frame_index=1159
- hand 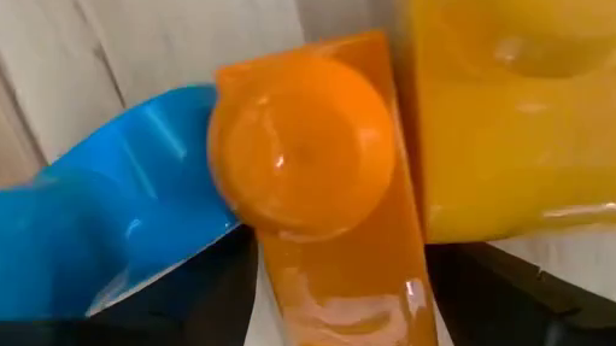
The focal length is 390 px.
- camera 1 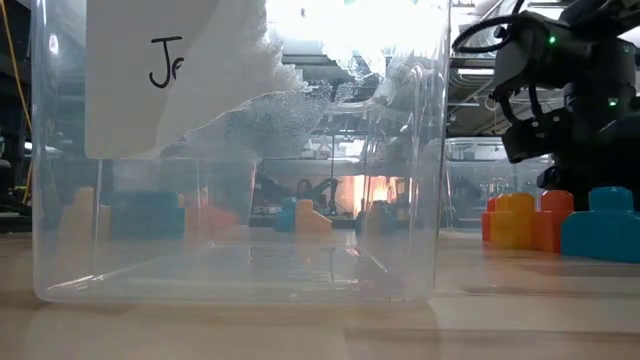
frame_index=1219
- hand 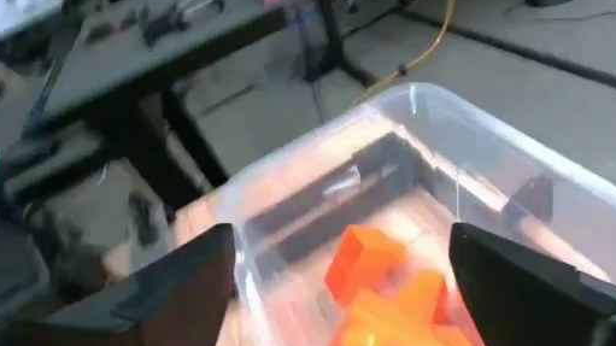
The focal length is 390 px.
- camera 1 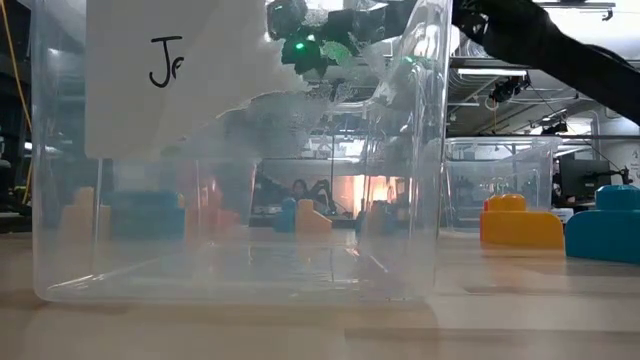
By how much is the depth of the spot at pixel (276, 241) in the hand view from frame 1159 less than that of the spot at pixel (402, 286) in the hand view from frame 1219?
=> 27.5 centimeters
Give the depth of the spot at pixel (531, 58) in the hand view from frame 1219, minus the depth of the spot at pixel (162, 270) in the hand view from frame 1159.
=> 195.3 centimeters
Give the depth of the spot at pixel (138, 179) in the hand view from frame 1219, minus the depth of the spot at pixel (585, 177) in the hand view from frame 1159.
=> 66.2 centimeters
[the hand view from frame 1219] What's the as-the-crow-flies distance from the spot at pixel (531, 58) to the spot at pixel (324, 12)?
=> 119.5 centimeters
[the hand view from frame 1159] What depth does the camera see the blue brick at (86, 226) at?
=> 7.6 centimeters
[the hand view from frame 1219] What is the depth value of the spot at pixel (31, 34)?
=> 243.8 centimeters
